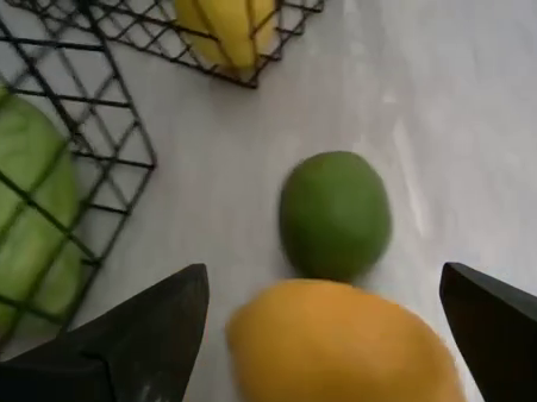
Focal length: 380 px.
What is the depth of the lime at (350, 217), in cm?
14.2
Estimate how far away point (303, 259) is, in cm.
14.5
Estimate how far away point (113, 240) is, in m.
0.193
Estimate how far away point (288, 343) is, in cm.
10.5
